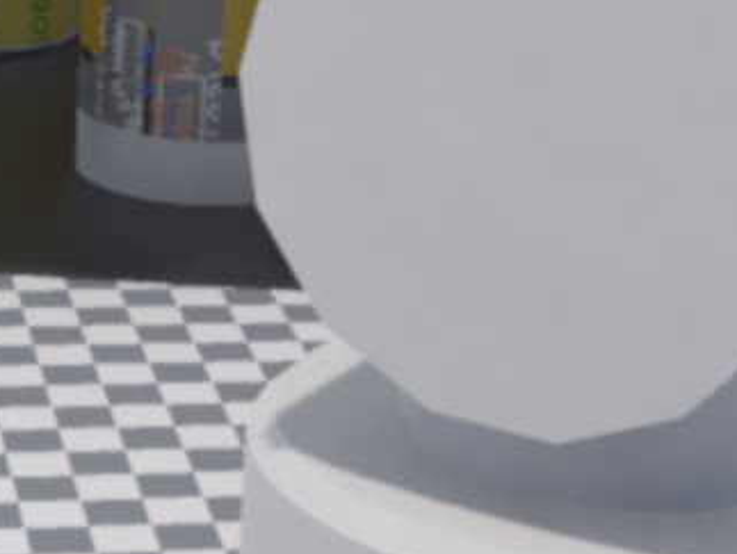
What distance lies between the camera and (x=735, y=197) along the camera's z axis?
1.175ft

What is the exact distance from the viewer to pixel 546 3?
36.4 cm

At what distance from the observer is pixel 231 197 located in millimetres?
628

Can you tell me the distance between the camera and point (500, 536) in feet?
1.265

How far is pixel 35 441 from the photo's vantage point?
49.6 cm

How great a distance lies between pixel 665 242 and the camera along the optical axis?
1.196ft

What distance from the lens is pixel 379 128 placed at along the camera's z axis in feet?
1.248

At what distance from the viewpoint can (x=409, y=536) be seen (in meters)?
0.387
